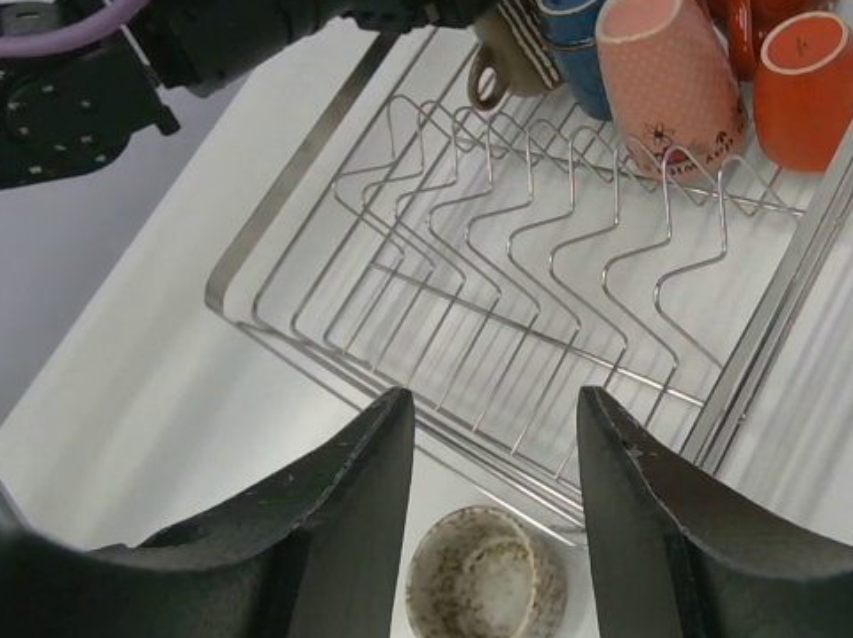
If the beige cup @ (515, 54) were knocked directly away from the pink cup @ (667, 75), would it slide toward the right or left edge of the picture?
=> left
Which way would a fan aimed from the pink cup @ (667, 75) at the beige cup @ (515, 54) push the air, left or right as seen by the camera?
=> left
